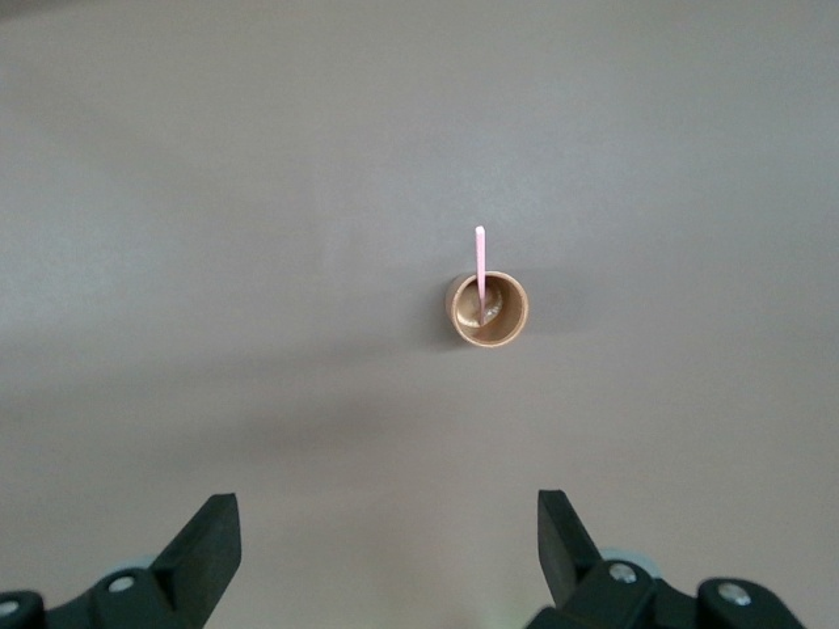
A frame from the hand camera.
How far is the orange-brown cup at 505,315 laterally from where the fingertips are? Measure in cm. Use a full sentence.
The left/right gap between the gripper fingers and the orange-brown cup at 505,315 measures 11.1 centimeters to the right.

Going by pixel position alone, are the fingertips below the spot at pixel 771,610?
No.

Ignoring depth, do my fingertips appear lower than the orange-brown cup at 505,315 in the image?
Yes.

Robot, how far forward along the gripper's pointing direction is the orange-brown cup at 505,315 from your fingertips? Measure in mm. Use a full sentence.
Projected onto the approach axis, the distance from the fingertips to the orange-brown cup at 505,315 comes to 429 millimeters.

